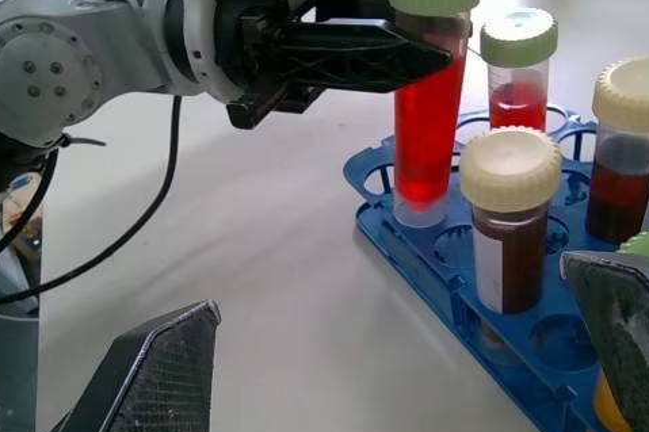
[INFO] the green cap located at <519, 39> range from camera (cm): 22
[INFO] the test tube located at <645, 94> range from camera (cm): 19
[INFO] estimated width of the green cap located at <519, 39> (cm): 3
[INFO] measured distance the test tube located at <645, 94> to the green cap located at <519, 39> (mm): 59
